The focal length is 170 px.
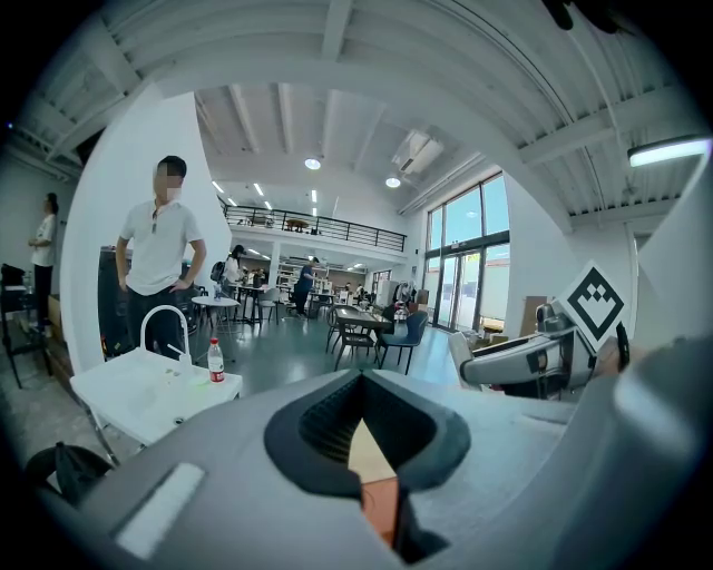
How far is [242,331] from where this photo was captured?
2442mm

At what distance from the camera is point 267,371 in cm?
151.2

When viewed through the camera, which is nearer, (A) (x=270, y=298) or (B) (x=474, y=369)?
(B) (x=474, y=369)

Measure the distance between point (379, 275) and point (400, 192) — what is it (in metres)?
3.378

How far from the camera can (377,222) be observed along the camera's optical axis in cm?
601.2

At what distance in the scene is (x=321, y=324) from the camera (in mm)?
3816

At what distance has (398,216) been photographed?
6.079 m

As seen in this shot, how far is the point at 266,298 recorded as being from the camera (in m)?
2.921

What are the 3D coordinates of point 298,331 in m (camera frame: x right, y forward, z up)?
(-1.137, 3.039, -0.837)

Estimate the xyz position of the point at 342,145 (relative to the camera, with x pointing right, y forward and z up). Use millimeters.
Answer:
(-508, 4558, 4672)

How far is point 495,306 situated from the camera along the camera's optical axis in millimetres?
3170

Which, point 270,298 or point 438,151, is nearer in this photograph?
point 270,298

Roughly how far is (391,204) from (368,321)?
5647 millimetres

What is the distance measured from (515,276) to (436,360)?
2228 mm

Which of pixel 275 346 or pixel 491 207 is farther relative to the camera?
pixel 491 207

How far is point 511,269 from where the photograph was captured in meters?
2.605

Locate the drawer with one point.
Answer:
(379, 502)

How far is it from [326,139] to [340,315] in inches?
219.56
